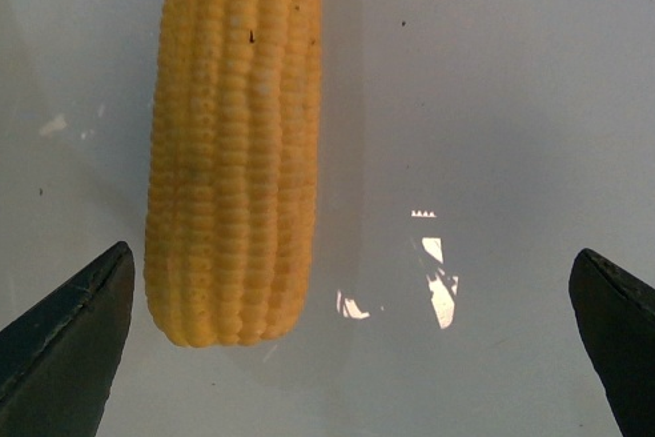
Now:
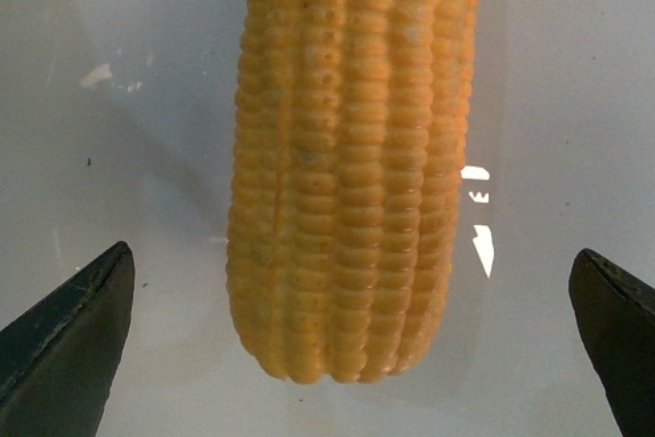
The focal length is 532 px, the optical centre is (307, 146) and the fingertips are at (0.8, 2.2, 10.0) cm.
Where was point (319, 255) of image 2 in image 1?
[204, 245]
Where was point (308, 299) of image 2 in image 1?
[196, 278]
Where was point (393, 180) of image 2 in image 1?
[254, 190]
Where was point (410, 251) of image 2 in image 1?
[270, 241]
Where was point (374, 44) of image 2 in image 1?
[237, 96]
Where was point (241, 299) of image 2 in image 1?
[152, 285]
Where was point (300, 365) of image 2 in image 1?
[193, 331]
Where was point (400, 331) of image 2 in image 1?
[265, 301]
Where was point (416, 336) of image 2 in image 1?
[279, 307]
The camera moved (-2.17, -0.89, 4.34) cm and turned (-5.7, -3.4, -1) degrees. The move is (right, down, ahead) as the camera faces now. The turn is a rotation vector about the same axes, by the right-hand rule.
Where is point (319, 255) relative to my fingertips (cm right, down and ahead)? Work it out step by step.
Match in image 1: (204, 245)
Lens distortion: small
With the camera's turn undone = (204, 245) rotated by (5.7, 3.4, 1) degrees = (236, 189)
Disparity in x = 236 − 319 = -83 px
Pixels from centre = 236 − 307 = -71 px
Depth = (focal length × move right − pixels from centre × move ahead) / disparity = (532 × (-2.17) − (-71) × 4.34) / (-83) = (-1154.44 − (-308.14)) / (-83) = -846.3 / (-83) = 10.2 cm
Right of the camera = (x − centre x) × depth / focal length = (319 − 307) × 10.2 / 532 = 0.2 cm
Down from the camera = (y − centre y) × depth / focal length = (255 − 146) × 10.2 / 532 = 2.1 cm
Offset = (right, down, depth) − fingertips = (0.2, 2.1, 10.2) − (0.8, 2.2, 10.0) = (-0.6, -0.1, 0.2) cm
Between the fingers? yes
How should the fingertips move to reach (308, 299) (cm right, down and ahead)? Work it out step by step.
Match in image 1: (196, 278)
Lens distortion: small
With the camera's turn undone = (196, 278) rotated by (5.7, 3.4, 1) degrees = (229, 220)
Disparity in x = 229 − 308 = -79 px
Pixels from centre = 229 − 307 = -78 px
Depth = (focal length × move right − pixels from centre × move ahead) / disparity = (532 × (-2.17) − (-78) × 4.34) / (-79) = (-1154.44 − (-338.52)) / (-79) = -815.92 / (-79) = 10.3 cm
Right of the camera = (x − centre x) × depth / focal length = (308 − 307) × 10.3 / 532 = 0.0 cm
Down from the camera = (y − centre y) × depth / focal length = (299 − 146) × 10.3 / 532 = 3.0 cm
Offset = (right, down, depth) − fingertips = (0.0, 3.0, 10.3) − (0.8, 2.2, 10.0) = (-0.8, 0.8, 0.3) cm
Between the fingers? yes
